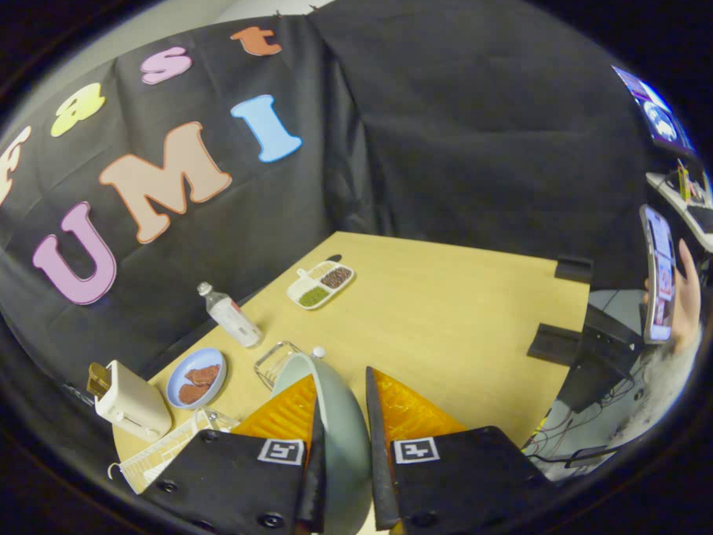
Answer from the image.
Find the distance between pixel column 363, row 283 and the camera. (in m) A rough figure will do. roughly 0.60 m
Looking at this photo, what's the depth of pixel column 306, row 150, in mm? roughly 908 mm
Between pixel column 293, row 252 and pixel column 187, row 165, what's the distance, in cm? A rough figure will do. roughly 55 cm
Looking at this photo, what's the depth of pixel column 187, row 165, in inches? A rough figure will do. roughly 25 in
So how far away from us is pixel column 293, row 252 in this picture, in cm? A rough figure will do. roughly 98 cm
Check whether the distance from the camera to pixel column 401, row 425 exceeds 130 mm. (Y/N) N
